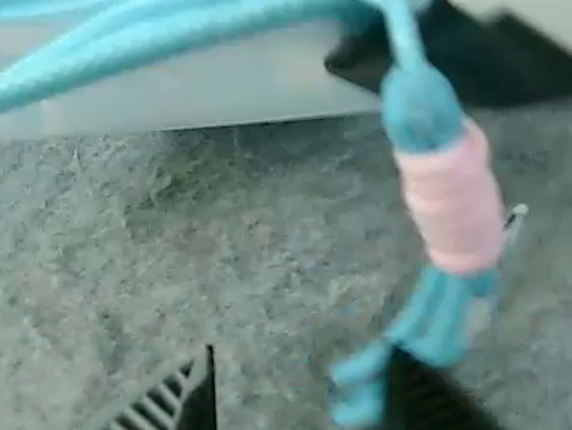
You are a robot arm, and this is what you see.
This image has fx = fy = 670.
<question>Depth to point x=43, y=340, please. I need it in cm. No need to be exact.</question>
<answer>about 26 cm</answer>
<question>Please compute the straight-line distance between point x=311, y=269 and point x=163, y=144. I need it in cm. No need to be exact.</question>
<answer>about 11 cm</answer>
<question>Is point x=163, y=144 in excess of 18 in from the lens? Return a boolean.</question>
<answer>false</answer>
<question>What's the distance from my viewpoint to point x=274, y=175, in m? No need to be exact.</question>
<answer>about 0.29 m</answer>
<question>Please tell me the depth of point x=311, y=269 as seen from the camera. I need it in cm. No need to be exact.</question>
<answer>about 25 cm</answer>
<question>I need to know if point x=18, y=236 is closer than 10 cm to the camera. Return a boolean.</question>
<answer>false</answer>
